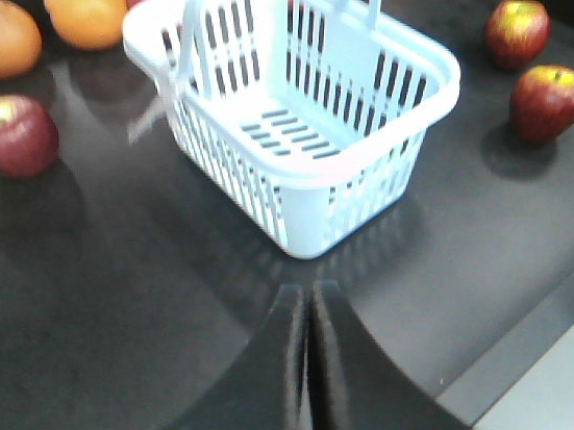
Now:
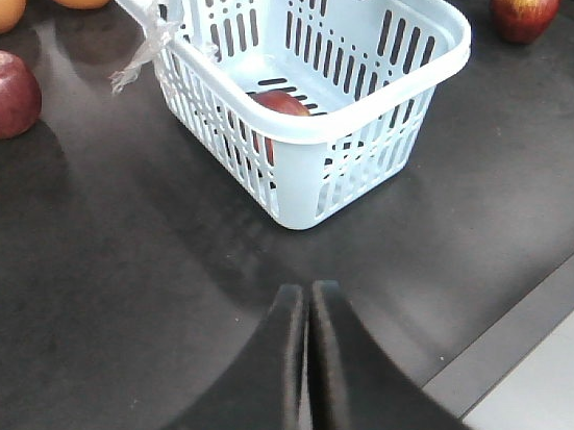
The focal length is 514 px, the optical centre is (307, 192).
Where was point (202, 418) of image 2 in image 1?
on the gripper
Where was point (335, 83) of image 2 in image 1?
[335, 115]
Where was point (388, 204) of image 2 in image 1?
[388, 231]
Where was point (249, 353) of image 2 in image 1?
on the gripper
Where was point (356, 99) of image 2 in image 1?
[356, 130]
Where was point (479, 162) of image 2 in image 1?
[475, 188]
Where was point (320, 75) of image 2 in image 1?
[320, 107]
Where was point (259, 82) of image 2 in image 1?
[263, 115]
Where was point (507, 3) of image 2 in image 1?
[499, 34]
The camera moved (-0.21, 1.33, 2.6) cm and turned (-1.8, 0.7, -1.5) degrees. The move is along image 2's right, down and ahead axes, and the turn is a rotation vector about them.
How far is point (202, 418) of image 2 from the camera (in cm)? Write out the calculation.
Match in image 1: it moves with the camera, so can't triangulate
Depth by eye ≈ 6.7 cm
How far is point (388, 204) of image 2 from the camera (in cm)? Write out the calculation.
Match in image 1: (388, 231)
Lens distortion: small
Without the rotation = (388, 231) rotated by (1.8, -0.7, 1.5) degrees = (381, 217)
Disparity in y = 217 − 204 = 13 px
Pixels from centre = 217 − 192 = 25 px
Depth = (focal length × move down − pixels from centre × move ahead) ÷ disparity = (514 × 1.33 − 25 × 2.6) ÷ 13 = (683.62 − 65) ÷ 13 = 618.62 ÷ 13 = 47.6 cm
